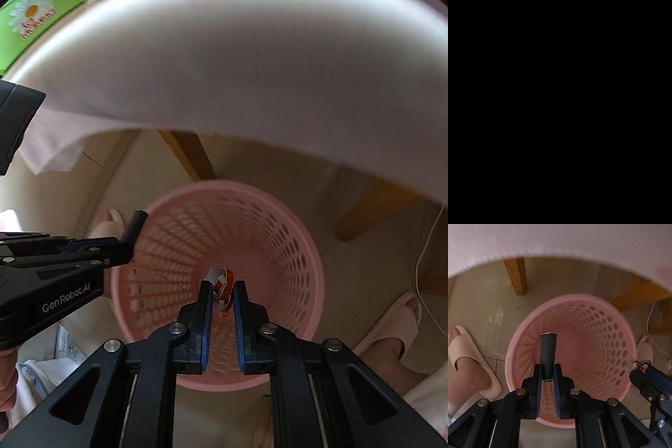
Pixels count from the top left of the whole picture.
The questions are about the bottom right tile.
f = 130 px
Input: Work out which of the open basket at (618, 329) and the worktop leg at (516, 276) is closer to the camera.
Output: the open basket
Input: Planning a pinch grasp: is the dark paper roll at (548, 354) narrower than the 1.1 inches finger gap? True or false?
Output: true
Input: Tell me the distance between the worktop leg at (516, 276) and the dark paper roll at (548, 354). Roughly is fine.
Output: 8 inches
